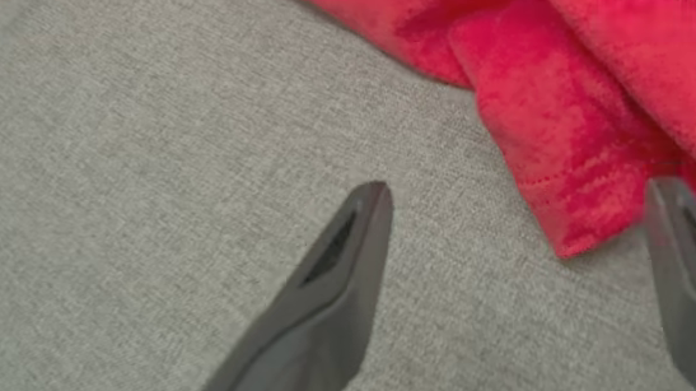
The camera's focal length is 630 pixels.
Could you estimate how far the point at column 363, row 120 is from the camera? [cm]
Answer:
The distance from the camera to the point at column 363, row 120 is 17 centimeters.
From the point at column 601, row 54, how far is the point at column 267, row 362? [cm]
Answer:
In the real scene, the point at column 601, row 54 and the point at column 267, row 362 are separated by 7 centimeters, point to point.
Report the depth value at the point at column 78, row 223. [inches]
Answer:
The point at column 78, row 223 appears at a camera distance of 8 inches.
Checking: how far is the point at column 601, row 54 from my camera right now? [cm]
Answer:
Looking through the camera, the point at column 601, row 54 is about 10 centimeters away.
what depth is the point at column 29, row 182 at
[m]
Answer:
The distance between the lens and the point at column 29, row 182 is 0.22 meters.
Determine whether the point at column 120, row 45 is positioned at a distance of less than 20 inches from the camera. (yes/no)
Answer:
Yes
